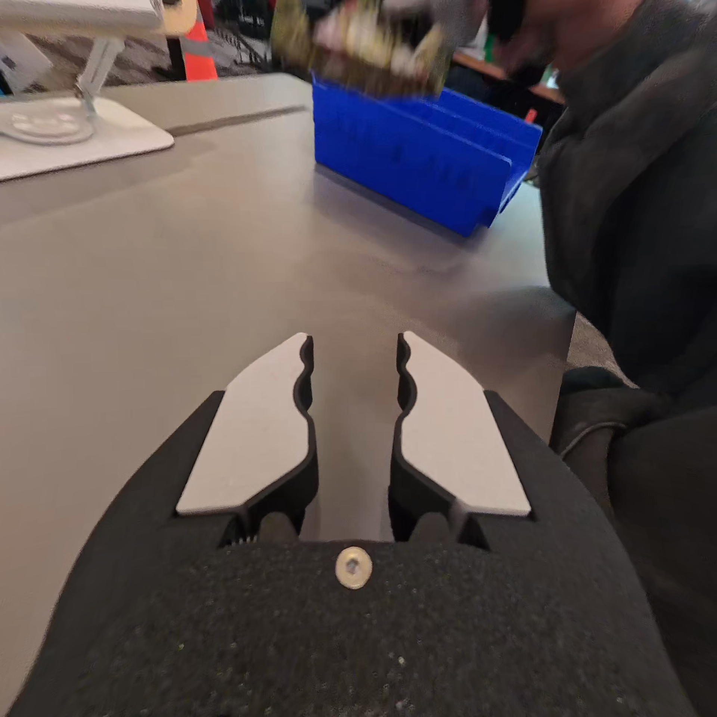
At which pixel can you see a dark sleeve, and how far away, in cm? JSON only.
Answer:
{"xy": [640, 233], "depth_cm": 25.9}

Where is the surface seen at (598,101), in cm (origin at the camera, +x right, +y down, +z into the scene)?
(18.6, -20.0, 23.4)

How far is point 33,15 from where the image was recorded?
0.24m

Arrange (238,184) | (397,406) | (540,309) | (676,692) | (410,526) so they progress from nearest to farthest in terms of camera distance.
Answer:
1. (676,692)
2. (410,526)
3. (397,406)
4. (540,309)
5. (238,184)

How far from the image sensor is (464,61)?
133.5cm

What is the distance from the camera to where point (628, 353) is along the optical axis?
30.6 cm

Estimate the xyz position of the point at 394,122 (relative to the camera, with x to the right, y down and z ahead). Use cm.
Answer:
(4.5, -28.9, 36.8)

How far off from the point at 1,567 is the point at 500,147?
27.22 inches

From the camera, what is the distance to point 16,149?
1.073ft

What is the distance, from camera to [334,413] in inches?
8.81

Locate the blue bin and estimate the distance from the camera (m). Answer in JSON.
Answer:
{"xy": [419, 155], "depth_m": 0.379}

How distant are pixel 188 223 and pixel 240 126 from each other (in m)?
0.28

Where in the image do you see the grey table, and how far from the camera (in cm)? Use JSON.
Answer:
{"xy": [193, 272], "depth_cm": 27.8}

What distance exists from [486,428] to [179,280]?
0.941 ft

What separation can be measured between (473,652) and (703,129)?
1.154 ft

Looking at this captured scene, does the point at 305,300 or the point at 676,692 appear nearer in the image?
the point at 676,692

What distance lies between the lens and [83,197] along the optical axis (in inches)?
12.14

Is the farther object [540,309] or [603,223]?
[540,309]

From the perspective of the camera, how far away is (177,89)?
0.52 meters

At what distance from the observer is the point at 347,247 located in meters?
0.35
